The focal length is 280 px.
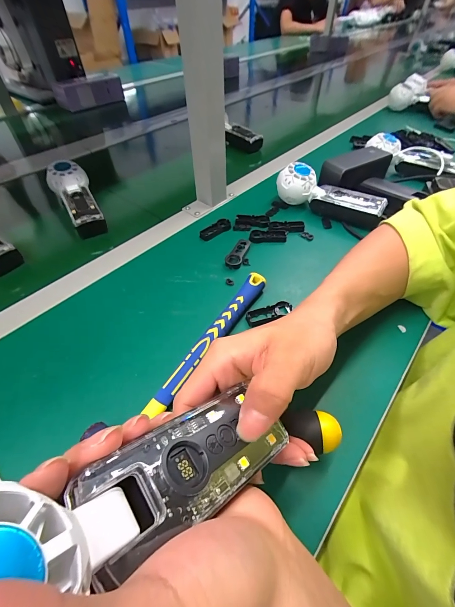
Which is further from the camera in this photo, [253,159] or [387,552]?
[253,159]

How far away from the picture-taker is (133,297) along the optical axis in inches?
13.34

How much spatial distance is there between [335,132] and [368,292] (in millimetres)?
661

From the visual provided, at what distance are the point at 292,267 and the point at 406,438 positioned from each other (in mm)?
232

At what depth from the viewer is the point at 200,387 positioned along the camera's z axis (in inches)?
6.61

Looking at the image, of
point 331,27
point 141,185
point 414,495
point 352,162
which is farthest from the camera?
point 331,27

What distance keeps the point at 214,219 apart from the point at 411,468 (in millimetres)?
394

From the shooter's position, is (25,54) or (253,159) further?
(25,54)

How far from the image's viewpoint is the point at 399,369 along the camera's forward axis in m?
0.28

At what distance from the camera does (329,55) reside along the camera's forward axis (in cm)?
138.2

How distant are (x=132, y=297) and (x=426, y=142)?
2.426 feet

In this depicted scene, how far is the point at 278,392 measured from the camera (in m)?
0.14

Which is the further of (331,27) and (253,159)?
(331,27)

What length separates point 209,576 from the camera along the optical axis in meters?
0.08

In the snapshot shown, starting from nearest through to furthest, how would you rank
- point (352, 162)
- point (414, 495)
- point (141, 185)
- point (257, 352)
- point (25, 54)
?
1. point (257, 352)
2. point (414, 495)
3. point (352, 162)
4. point (25, 54)
5. point (141, 185)

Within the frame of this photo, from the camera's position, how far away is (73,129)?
951 mm

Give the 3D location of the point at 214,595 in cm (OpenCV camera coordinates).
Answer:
(-0.4, 8.3, 7.9)

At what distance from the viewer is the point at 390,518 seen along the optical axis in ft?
0.87

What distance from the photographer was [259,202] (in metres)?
0.48

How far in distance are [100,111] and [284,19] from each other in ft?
5.38

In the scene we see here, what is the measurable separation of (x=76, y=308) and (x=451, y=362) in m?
0.39

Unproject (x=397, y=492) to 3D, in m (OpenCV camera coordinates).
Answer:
(0.168, 0.187, 0.277)

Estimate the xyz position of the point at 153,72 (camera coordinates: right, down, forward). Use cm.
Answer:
(-34.0, -106.2, 128.9)
